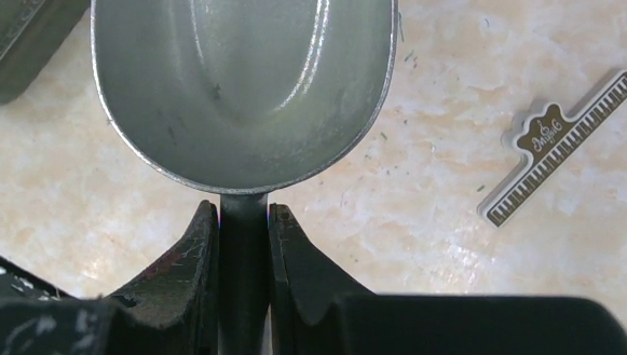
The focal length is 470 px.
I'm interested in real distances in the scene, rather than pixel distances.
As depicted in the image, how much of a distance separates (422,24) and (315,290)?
34.6 cm

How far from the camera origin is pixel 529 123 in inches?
13.90

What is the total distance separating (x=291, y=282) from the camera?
0.086 m

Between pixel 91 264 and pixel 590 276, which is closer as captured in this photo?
pixel 590 276

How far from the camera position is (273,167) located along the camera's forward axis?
0.138 meters

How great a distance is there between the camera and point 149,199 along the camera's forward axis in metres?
0.412

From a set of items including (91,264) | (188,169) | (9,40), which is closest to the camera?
(188,169)

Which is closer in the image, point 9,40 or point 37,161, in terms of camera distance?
point 9,40

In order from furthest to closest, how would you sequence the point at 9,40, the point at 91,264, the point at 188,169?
1. the point at 91,264
2. the point at 9,40
3. the point at 188,169

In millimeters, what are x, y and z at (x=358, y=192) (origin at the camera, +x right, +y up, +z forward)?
(36, -12, 389)

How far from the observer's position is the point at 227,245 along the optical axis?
0.123 meters

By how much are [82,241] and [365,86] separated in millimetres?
375

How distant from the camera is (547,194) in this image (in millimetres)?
372

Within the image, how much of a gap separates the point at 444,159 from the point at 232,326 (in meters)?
0.293

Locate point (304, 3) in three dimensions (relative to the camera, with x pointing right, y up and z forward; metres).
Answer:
(-0.003, 0.057, 0.151)

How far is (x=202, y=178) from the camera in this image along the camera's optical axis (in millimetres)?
127

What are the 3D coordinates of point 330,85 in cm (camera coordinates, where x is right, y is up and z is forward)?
(0.5, 2.9, 15.0)

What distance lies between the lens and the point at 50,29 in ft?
1.272

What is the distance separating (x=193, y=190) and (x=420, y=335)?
39.0 cm

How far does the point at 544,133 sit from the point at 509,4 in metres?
0.106

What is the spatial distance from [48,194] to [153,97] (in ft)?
1.173

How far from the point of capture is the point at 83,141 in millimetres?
420

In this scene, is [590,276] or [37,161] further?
[37,161]
